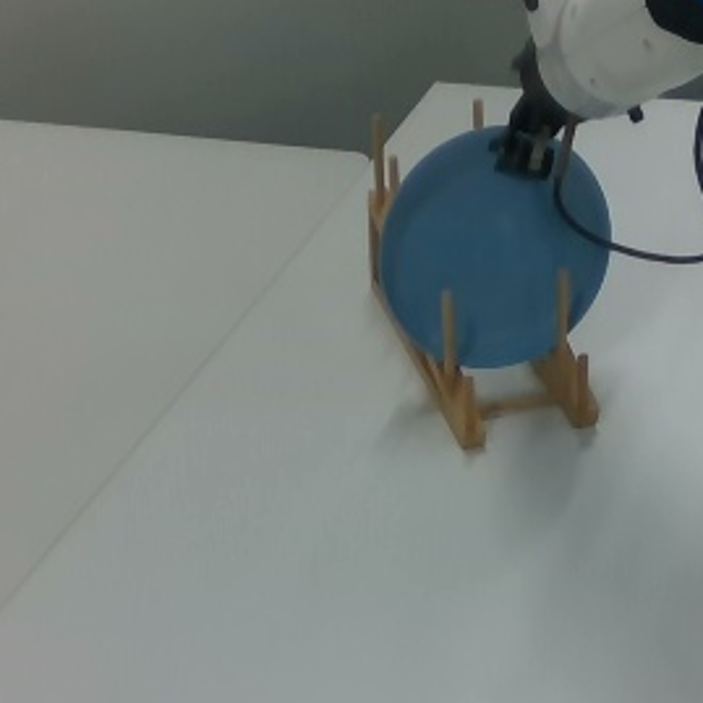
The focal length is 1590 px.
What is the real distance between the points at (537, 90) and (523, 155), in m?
0.06
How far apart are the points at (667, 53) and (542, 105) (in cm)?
19.3
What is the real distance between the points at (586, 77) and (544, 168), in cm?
13.9
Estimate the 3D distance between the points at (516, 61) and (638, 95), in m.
0.24
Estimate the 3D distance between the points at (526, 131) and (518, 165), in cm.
4.7
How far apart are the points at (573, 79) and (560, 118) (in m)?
0.09
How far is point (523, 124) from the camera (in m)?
1.19
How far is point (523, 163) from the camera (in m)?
1.16
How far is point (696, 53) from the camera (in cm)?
92.6
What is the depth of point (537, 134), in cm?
115.5
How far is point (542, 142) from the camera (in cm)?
115.5
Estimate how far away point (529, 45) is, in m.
1.11
